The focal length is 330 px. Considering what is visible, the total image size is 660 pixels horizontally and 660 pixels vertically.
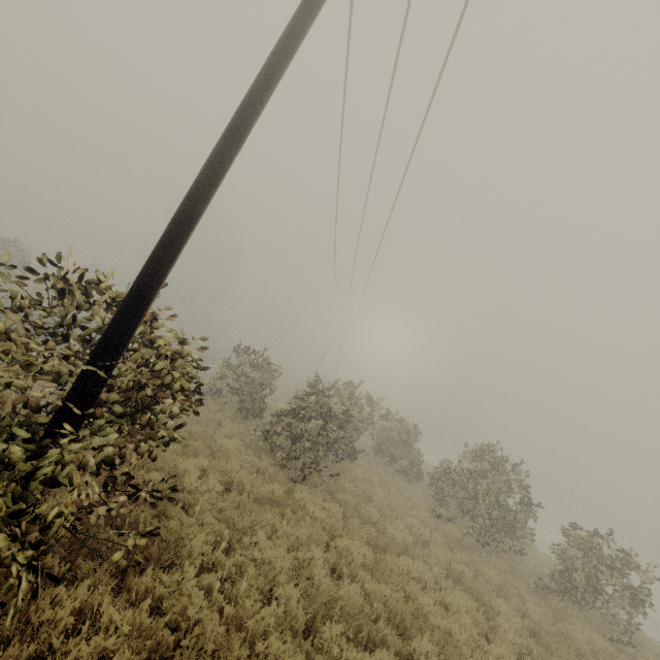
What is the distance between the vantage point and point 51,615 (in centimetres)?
332

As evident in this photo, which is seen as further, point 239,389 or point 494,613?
point 239,389

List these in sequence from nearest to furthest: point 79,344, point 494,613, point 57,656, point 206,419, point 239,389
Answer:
point 57,656, point 79,344, point 494,613, point 206,419, point 239,389

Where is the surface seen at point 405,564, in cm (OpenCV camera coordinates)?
(183, 568, 799)

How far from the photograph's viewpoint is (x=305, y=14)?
13.0 ft

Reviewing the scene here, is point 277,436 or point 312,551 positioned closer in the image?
point 312,551

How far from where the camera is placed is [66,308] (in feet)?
13.9

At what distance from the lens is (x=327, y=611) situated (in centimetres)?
517

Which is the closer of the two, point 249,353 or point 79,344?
point 79,344

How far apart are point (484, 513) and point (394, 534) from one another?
14.9 ft

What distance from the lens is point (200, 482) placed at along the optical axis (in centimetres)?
684

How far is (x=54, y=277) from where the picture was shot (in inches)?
155

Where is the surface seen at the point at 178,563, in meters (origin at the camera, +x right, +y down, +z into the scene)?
(-2.26, 3.49, 4.93)

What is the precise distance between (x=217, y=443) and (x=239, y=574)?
5.35 metres

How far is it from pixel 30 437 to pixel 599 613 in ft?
46.7

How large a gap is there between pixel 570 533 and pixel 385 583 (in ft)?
24.8

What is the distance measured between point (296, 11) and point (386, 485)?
14.2 metres

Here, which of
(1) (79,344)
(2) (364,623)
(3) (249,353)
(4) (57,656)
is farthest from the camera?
(3) (249,353)

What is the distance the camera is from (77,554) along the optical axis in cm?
437

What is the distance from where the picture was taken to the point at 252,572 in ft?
16.8
